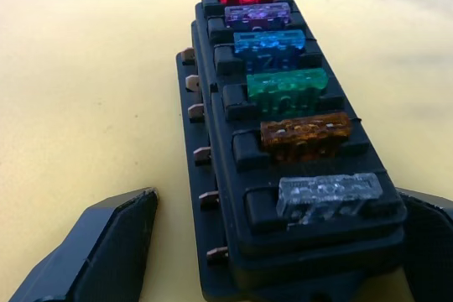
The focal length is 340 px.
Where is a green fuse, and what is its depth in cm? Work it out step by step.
Pixel: (283, 93)
Endpoints: (249, 96), (322, 89)
Span in pixels = sqrt((322 - 249)^2 + (96 - 89)^2) = 73 px
True span ≈ 2.0 cm
Depth = focal length * true span / span in pixels = 340 * 2.0 / 73 = 9.3 cm
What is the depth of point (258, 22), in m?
0.111
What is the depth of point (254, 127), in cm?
8.9
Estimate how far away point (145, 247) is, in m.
0.091
